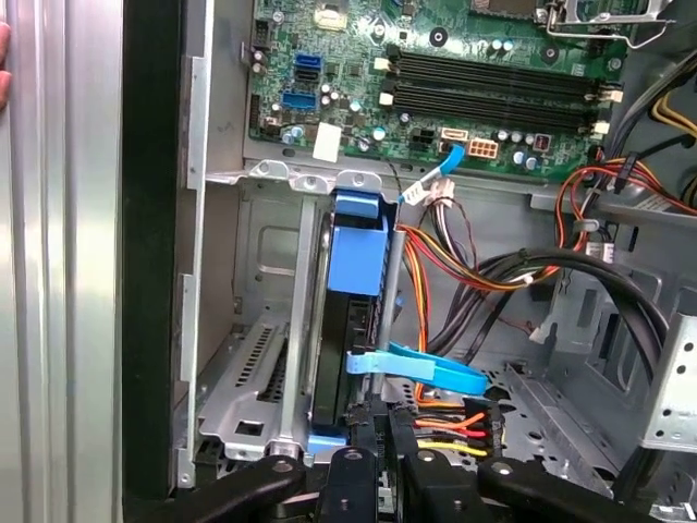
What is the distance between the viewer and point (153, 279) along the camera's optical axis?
0.520 ft

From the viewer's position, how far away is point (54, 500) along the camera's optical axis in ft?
0.600

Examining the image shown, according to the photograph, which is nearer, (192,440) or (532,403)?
(192,440)

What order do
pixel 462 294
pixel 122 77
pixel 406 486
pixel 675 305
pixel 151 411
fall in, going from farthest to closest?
1. pixel 462 294
2. pixel 675 305
3. pixel 151 411
4. pixel 122 77
5. pixel 406 486

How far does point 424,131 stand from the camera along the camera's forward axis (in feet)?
0.952

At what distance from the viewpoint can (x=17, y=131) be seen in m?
0.318

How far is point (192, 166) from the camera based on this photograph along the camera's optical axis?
0.511ft

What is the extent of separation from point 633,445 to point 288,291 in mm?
245

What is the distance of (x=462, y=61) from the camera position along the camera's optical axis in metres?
0.284

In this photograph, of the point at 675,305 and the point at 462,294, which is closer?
the point at 675,305

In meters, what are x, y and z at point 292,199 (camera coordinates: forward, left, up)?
(0.325, 0.042, 0.050)

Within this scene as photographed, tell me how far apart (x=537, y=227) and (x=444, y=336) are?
12.1cm

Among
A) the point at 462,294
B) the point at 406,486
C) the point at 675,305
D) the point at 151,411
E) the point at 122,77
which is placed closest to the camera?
the point at 406,486

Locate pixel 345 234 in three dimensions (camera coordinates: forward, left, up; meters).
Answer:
(0.171, 0.001, 0.013)

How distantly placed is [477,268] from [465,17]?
0.546 ft

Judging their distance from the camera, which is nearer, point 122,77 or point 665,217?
point 122,77

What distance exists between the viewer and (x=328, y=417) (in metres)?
0.194

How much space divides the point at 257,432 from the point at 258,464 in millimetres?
102

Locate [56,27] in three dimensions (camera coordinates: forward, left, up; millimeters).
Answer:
(302, 207, 169)

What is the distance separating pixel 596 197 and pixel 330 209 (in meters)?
0.212

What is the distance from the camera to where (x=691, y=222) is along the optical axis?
21.0 cm

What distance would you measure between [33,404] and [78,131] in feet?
0.737

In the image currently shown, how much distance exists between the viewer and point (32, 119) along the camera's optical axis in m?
0.315
